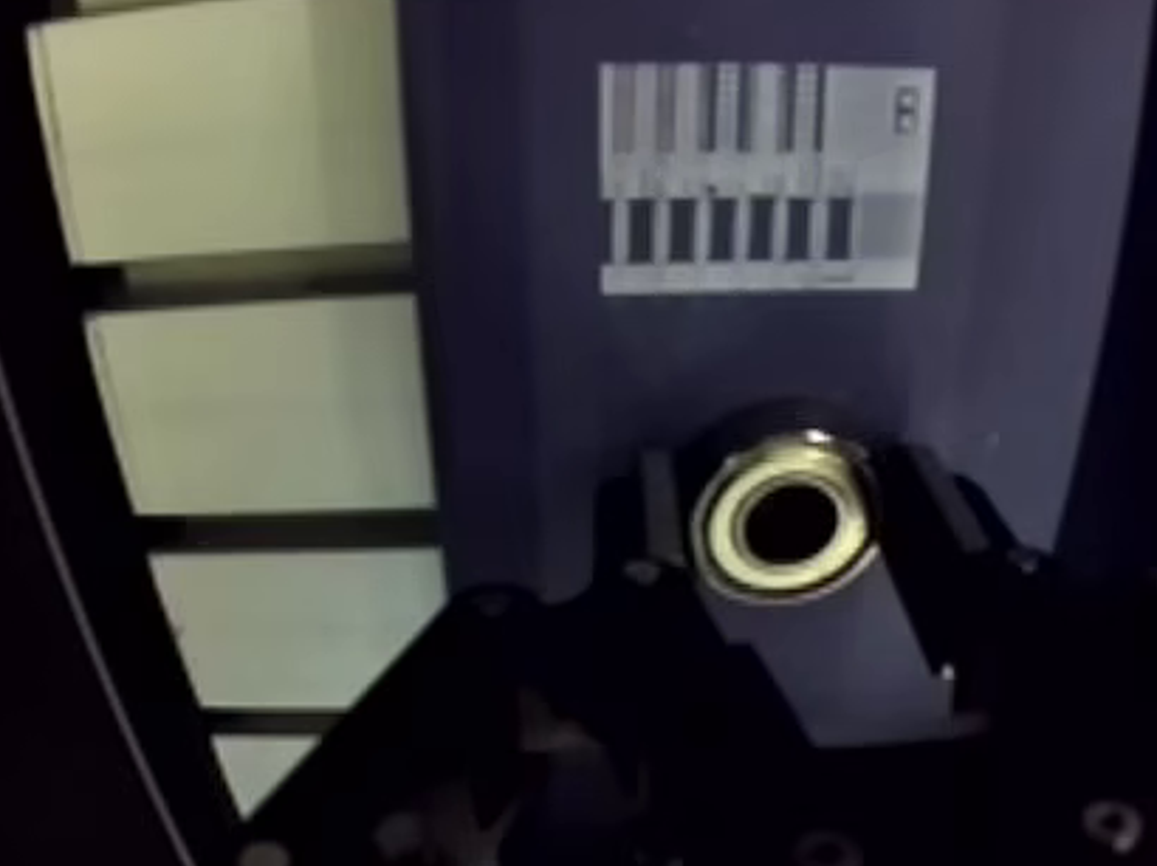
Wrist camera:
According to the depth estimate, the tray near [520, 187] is 6.1 inches from the camera.
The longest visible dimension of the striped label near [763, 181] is 2.0 inches.
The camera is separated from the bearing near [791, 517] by 7.1 inches.
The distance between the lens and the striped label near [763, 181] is 6.2 inches.
